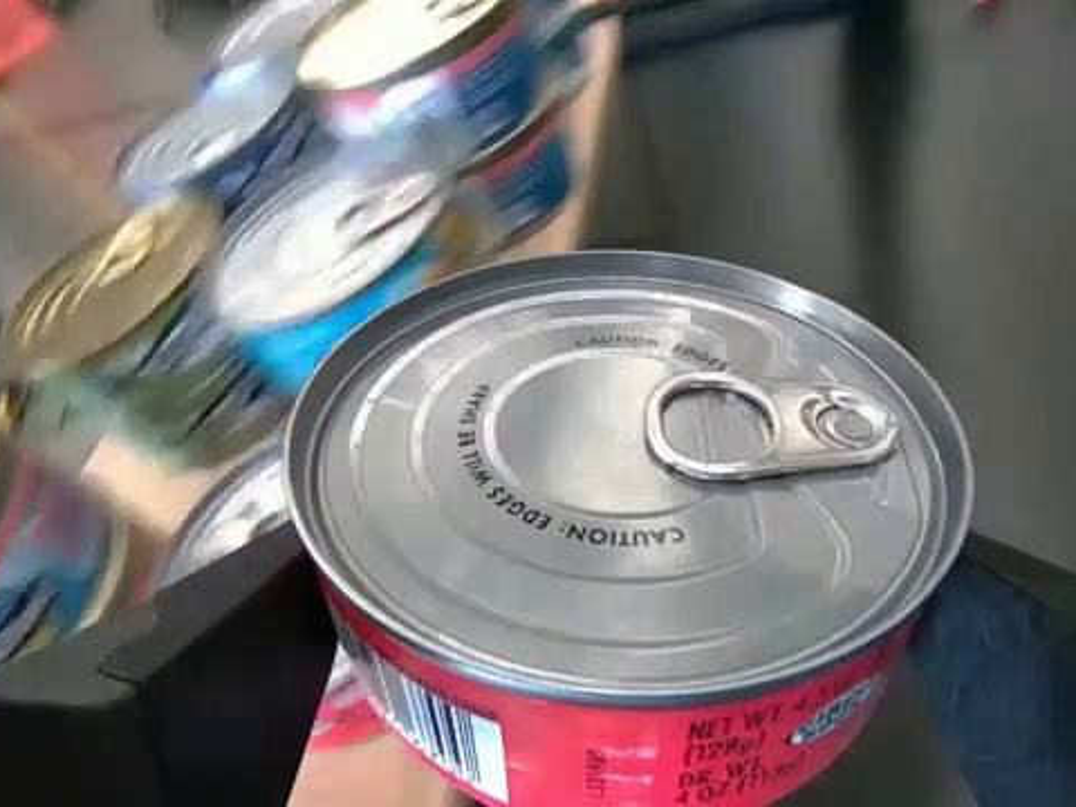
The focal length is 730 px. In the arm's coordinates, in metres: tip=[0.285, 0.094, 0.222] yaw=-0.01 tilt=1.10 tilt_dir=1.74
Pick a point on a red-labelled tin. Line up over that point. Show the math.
Red-labelled tin: at (628, 527)
Going straight down, the gripper lands at: (620, 537)
Error right in the image ≈ 0.007 m
Error up in the image ≈ -0.013 m
Image right, in the arm's axes = (cos(yaw), sin(yaw)) = (cos(-0.01), sin(-0.01)) = (1.000, -0.010)
Image up, in the arm's axes = (-sin(yaw), cos(yaw)) = (0.010, 1.000)
Move = error right × image right + error up × image up = 0.007 × (1.000, -0.010) + (-0.013) × (0.010, 1.000) = (0.007, -0.013) m
Target = tip + move = (0.285, 0.094) + (0.007, -0.013) = (0.292, 0.081) m
Length of the move = √(0.007² + (-0.013)²) = 0.015 m
Already lined up (within 0.02 m)? 0.015 < 0.02, so yes
